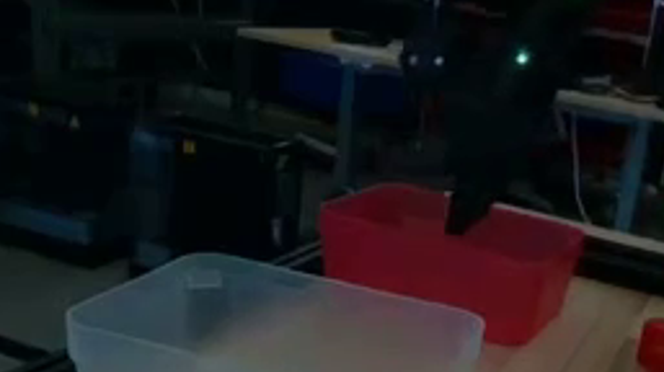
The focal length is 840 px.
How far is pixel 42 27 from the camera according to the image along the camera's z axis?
3.280 meters

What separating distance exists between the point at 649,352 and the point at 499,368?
107 millimetres

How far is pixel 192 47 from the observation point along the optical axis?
12.406ft

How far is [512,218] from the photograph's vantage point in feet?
2.261

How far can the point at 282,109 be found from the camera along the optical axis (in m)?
3.686

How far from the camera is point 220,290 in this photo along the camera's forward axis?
53.2 centimetres

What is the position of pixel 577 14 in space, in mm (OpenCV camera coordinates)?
(164, -116, 556)

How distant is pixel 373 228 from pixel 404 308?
0.145m

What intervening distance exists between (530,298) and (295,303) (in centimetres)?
16.9

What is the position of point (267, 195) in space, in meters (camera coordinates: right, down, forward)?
(-0.167, 0.031, 2.461)

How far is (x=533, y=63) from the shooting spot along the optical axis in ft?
1.821

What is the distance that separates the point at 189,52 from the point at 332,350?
3404mm

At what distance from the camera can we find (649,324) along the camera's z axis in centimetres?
56.4

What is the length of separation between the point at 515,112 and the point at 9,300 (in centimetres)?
238.1

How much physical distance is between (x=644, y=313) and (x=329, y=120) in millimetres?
2979

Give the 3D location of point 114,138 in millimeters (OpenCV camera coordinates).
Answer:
(-635, -132, 2809)

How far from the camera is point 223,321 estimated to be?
21.24 inches

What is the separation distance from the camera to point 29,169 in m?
2.996
